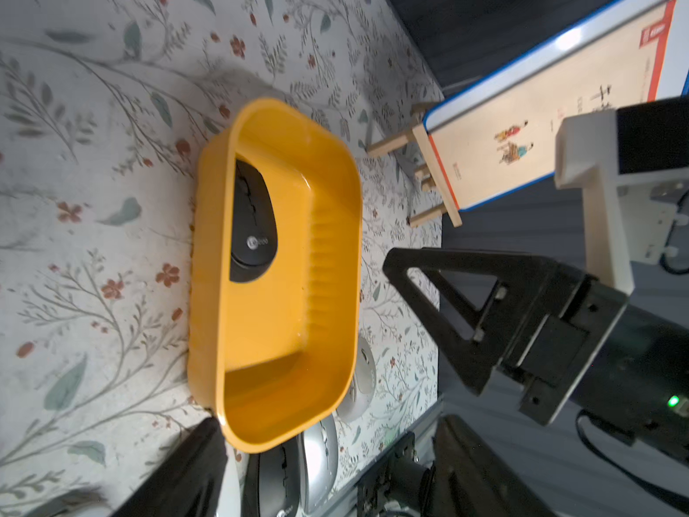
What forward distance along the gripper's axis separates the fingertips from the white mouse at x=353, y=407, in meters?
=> Roughly 0.195 m ahead of the tips.
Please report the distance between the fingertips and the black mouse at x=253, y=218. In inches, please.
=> 7.1 in in a straight line.
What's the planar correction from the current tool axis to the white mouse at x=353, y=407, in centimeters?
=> You'd move 3.4 cm to the right and 23.3 cm down.
